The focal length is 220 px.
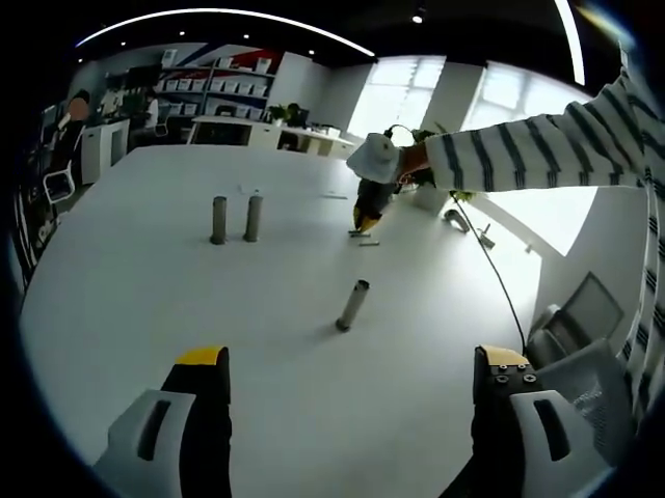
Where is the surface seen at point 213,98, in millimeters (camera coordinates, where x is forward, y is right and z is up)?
(3044, -2775, 3220)

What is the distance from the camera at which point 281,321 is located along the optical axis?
0.696 feet

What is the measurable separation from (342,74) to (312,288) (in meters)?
5.450

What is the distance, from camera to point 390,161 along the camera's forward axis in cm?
29.7

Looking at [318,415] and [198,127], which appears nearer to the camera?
[318,415]

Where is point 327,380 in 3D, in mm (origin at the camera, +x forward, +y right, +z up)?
(174, -18, -113)

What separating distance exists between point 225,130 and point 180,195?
453.3 cm

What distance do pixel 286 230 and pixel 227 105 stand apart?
490.2cm

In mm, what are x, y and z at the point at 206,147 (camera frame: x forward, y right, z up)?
(686, -578, 433)

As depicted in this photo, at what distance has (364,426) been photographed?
0.143 meters

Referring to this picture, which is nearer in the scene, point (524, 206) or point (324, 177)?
point (324, 177)

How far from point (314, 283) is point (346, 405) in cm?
15.6

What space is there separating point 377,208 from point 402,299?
0.171 meters

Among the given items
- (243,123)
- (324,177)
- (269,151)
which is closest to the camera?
(324,177)

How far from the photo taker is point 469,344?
0.865ft

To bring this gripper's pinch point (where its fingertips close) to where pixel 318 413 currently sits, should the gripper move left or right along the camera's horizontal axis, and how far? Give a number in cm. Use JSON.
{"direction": "left", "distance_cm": 2.8}

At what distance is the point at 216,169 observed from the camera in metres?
0.507

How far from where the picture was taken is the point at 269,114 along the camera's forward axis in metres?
2.719

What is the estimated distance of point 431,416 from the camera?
0.531 feet

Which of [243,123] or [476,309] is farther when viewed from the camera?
[243,123]

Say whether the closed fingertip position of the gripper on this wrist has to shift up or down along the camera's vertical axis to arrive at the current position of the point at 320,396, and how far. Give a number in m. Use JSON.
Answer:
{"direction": "down", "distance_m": 0.063}

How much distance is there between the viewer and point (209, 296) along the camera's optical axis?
0.656 feet

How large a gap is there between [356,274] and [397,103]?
3658mm

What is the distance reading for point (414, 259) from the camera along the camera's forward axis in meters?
0.426

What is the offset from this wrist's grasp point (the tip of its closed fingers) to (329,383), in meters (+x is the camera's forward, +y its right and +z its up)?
(0.056, -0.020, -0.057)

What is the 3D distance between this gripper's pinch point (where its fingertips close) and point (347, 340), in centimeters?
10.8

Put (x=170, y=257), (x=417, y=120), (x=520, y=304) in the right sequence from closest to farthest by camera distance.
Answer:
(x=170, y=257) < (x=520, y=304) < (x=417, y=120)
